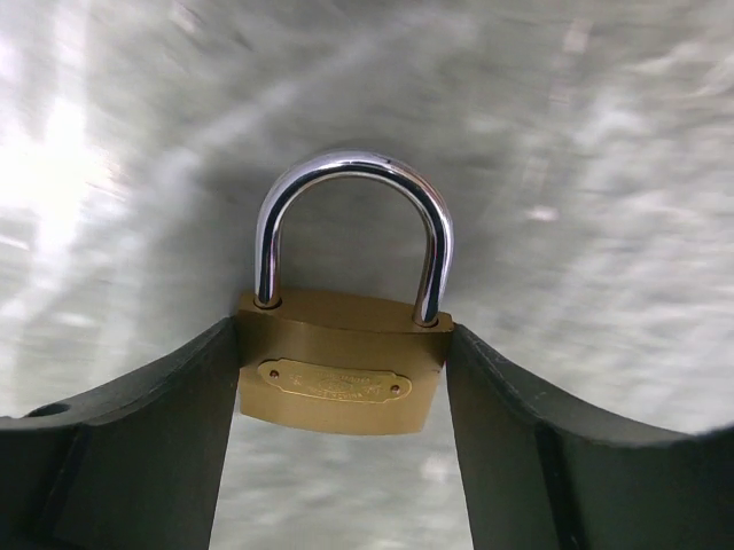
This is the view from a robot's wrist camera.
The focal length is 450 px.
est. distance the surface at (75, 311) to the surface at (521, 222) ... 149mm
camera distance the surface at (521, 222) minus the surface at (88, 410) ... 85mm
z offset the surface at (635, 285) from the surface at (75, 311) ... 57mm
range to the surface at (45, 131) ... 109mm
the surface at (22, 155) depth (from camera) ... 111mm
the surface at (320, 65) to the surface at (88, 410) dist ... 95mm
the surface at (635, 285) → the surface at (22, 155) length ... 221mm
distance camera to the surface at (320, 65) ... 117mm
